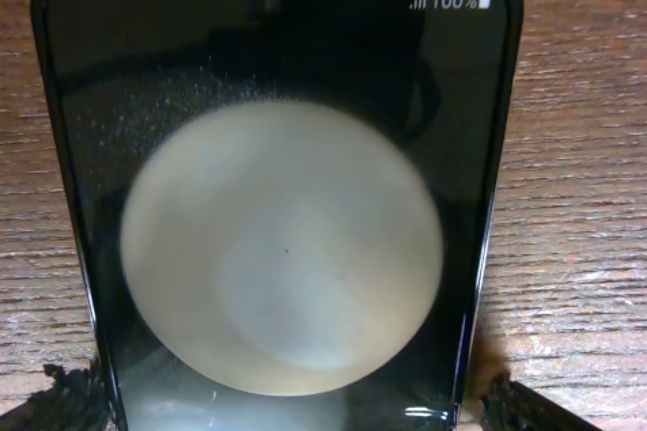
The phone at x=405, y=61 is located 7.0 centimetres from the end effector's fingertips.
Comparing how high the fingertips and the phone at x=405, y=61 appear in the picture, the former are lower.
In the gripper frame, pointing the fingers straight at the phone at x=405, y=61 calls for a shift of 1.7 centimetres right and 6.8 centimetres up.
